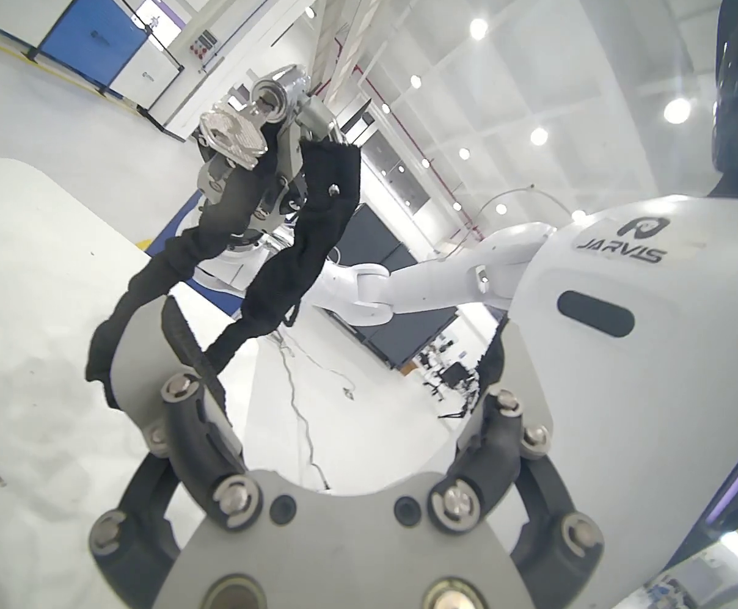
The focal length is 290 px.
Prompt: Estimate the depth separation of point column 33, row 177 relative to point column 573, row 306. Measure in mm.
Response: 181 mm

